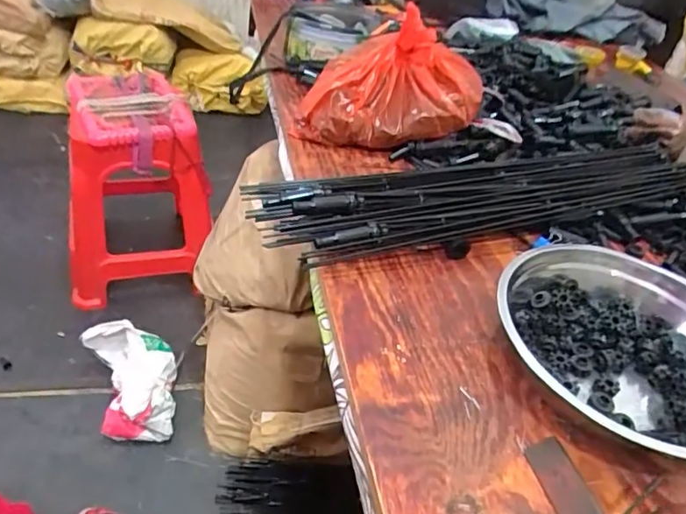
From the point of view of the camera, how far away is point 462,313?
0.546m

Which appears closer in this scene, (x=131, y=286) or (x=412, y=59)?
(x=412, y=59)

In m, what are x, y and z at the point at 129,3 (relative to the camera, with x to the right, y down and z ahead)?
(-0.811, -0.963, 2.029)

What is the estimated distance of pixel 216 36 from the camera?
2.313 m

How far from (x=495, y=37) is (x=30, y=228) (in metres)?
1.436

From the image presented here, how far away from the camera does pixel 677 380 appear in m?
0.504

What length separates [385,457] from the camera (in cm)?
41.0

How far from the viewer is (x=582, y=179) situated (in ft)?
2.315

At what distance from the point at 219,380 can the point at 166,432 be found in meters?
0.165

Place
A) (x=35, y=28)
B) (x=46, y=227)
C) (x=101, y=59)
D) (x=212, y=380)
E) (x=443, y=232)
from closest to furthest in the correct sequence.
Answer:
1. (x=443, y=232)
2. (x=212, y=380)
3. (x=46, y=227)
4. (x=35, y=28)
5. (x=101, y=59)

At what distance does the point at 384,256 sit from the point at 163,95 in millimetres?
1030

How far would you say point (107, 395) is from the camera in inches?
48.33

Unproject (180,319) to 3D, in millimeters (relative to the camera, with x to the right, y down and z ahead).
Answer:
(-454, 173, 1492)

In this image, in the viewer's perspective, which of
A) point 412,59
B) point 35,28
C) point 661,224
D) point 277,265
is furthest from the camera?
point 35,28

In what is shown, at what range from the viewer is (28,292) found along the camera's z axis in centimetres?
144.2

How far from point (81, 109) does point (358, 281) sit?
3.310 feet

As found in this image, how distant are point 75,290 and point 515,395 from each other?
1.303m

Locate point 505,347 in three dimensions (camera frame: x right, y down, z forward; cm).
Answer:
(15.3, 8.6, 52.8)

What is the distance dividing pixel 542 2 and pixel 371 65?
89.0 centimetres

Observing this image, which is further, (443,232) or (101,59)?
(101,59)

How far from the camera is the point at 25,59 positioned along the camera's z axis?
2.044 m

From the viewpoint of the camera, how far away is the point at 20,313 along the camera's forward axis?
138.2 cm

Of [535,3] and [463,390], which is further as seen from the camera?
[535,3]
